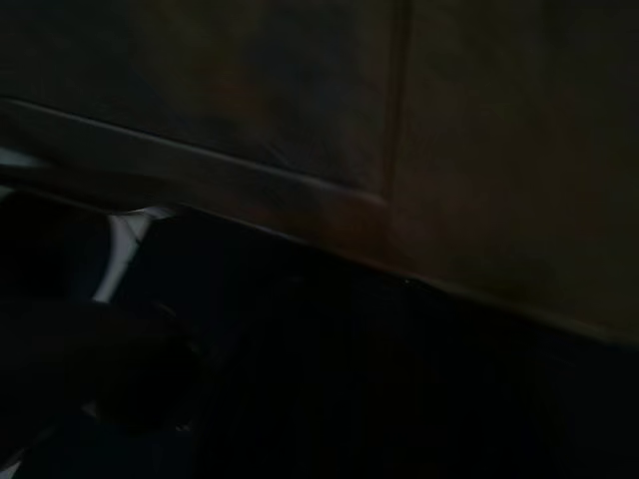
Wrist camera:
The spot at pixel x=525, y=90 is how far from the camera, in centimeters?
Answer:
About 20.2 centimeters.
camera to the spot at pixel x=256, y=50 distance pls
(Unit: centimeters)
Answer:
About 24.5 centimeters.
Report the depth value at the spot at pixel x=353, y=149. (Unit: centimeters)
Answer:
About 31.4 centimeters.
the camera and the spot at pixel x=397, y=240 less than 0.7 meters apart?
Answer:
Yes.
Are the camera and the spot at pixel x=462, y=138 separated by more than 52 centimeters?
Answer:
No.
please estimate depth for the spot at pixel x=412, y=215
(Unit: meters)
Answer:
About 0.387 meters.
